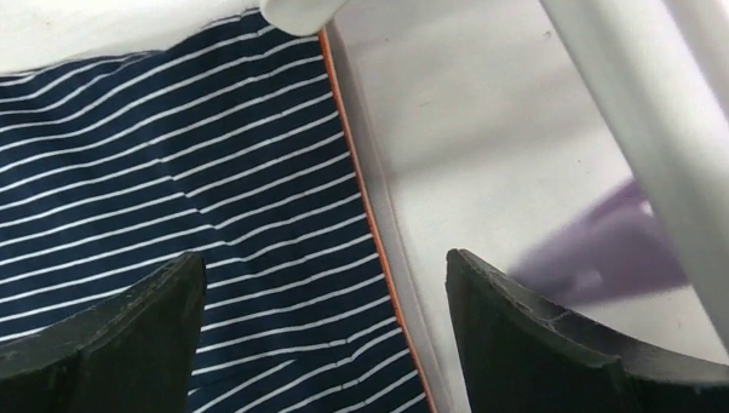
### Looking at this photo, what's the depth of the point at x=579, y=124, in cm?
Estimated at 18 cm.

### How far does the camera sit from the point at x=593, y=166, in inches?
About 7 in.

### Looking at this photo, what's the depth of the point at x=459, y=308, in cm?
It's roughly 14 cm from the lens.

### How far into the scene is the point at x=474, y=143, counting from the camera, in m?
Close to 0.18 m.

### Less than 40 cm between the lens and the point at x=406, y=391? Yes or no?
yes

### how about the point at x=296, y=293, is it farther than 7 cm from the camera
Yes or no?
yes

